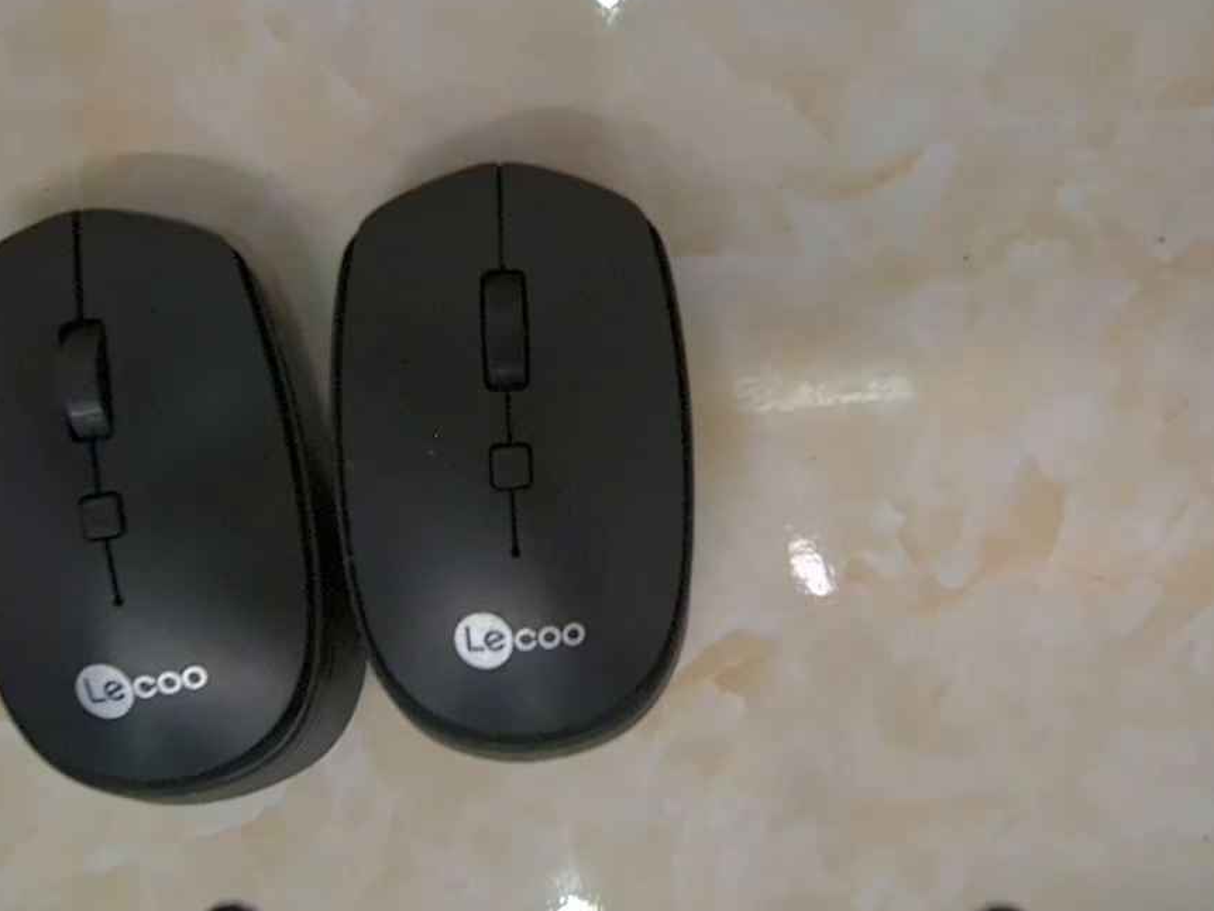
The black mice at <511, 344> has a width of 55 mm.
The object referred to as the black mice at <511, 344> is roughly 89 mm long.
